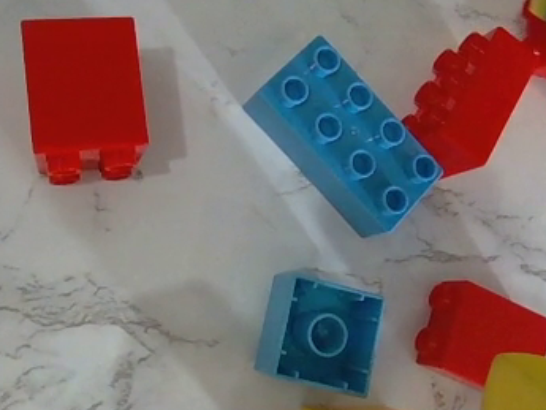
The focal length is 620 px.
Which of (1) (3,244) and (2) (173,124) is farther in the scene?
(2) (173,124)

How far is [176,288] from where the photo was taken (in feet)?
0.658

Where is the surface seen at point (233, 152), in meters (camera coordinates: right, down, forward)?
(-0.014, -0.018, 0.213)

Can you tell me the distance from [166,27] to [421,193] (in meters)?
0.104

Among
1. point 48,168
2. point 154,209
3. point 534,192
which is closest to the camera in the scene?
point 48,168

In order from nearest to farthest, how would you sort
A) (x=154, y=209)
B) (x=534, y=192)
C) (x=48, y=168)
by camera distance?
(x=48, y=168), (x=154, y=209), (x=534, y=192)

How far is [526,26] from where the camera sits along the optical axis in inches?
9.43

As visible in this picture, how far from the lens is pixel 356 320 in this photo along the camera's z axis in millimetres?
198

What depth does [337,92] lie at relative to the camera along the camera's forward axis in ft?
0.679

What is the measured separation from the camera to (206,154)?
0.688ft

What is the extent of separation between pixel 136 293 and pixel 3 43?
92 millimetres

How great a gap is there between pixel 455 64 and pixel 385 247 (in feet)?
0.232

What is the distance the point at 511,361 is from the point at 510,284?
0.161 meters

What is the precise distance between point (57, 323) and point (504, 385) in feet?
0.454

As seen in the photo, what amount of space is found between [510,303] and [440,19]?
0.366 feet

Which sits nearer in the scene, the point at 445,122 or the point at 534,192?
the point at 445,122

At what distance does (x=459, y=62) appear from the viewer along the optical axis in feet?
0.736

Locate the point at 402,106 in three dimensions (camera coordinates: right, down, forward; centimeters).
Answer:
(4.9, -3.7, 23.7)

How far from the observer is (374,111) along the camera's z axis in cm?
21.1

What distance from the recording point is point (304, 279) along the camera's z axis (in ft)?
0.626

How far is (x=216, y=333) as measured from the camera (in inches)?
7.97

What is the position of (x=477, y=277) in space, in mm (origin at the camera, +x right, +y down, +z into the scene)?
(76, 27, 236)

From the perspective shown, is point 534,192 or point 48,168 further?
point 534,192
